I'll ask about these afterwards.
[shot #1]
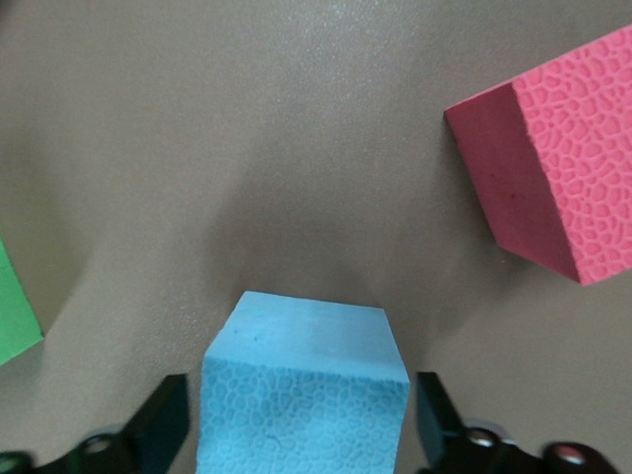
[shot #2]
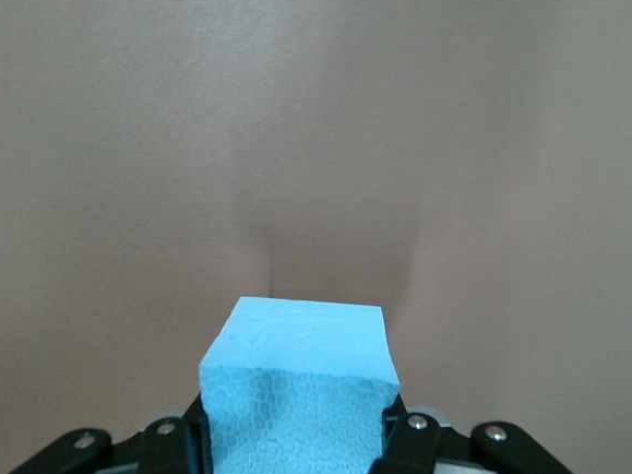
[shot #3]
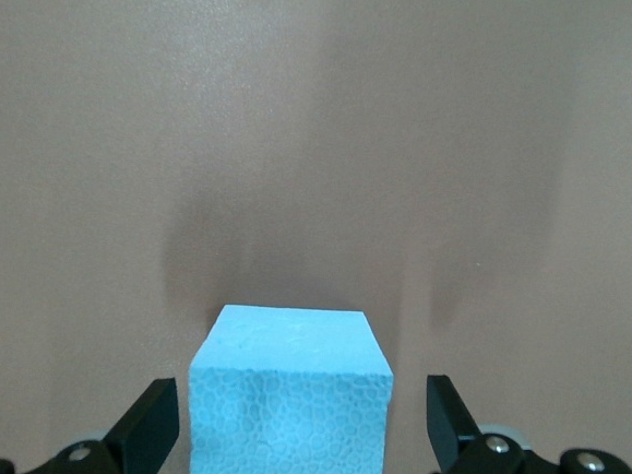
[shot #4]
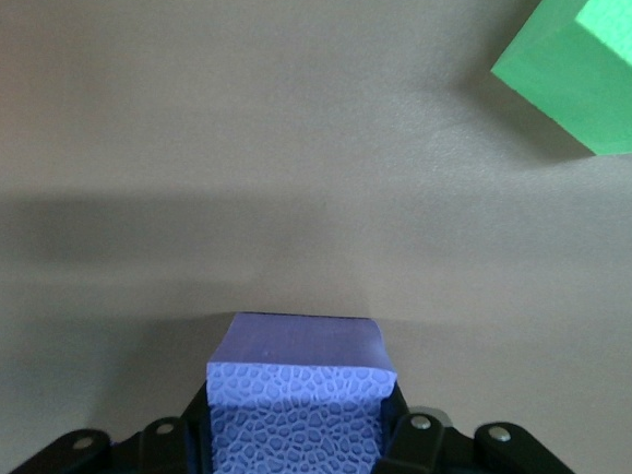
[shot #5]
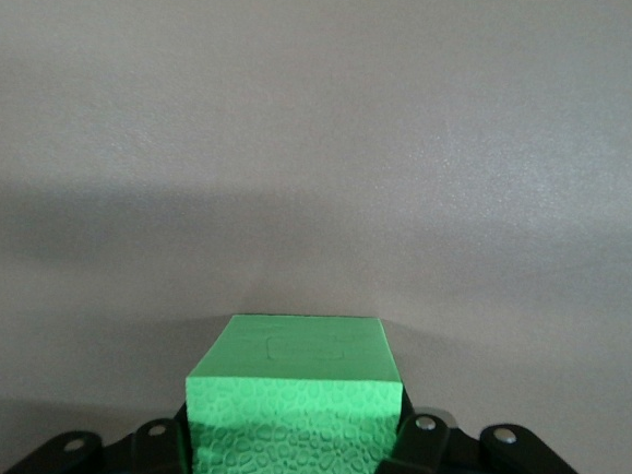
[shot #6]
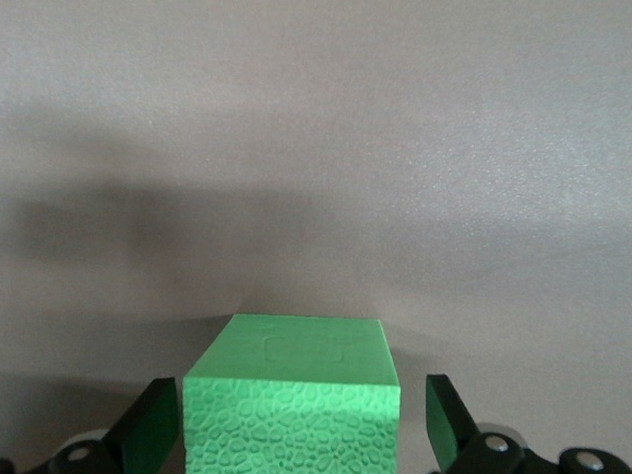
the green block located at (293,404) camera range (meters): 0.114
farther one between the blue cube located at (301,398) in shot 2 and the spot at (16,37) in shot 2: spot at (16,37) in shot 2
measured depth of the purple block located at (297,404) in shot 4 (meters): 0.131
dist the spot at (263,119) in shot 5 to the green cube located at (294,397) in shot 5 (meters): 0.107
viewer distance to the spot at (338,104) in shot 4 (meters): 0.174
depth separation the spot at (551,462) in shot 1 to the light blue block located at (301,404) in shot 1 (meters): 0.021
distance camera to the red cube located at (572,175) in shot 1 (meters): 0.107
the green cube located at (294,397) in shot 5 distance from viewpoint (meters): 0.113
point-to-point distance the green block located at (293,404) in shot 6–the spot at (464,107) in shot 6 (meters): 0.126
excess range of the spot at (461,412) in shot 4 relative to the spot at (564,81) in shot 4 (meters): 0.050
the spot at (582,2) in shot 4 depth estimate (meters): 0.115
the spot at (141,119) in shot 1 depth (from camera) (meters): 0.167
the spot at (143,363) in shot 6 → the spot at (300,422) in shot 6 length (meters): 0.094
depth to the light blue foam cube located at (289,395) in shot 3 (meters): 0.122
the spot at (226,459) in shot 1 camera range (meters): 0.120
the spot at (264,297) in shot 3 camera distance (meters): 0.179
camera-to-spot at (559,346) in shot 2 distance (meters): 0.223
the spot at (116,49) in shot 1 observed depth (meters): 0.163
